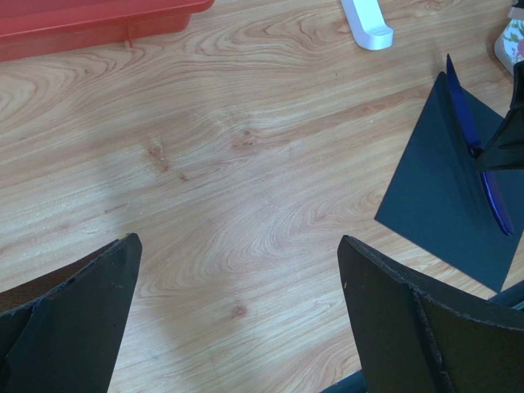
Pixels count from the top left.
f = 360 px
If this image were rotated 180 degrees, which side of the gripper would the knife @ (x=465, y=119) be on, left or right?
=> left
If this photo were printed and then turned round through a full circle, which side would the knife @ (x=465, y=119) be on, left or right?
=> right
